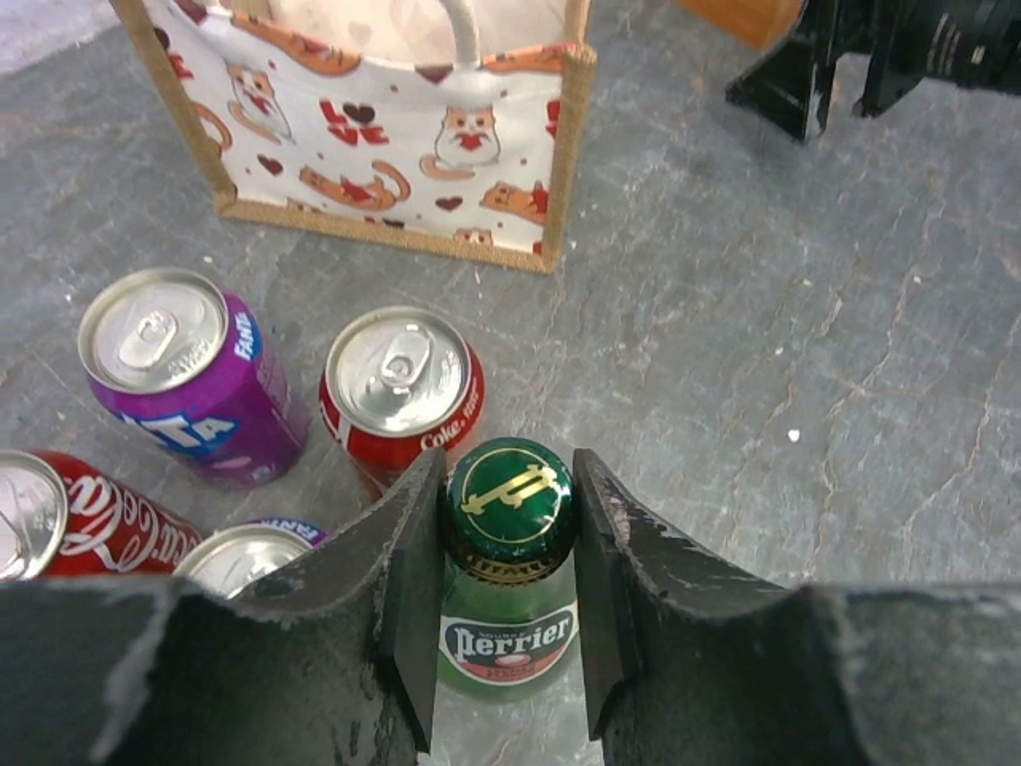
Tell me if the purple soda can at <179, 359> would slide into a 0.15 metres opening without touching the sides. Yes.
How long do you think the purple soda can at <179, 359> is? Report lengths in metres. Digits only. 0.116
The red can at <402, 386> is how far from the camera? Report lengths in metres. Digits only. 0.231
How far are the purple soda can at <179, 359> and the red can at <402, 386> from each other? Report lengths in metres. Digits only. 0.084
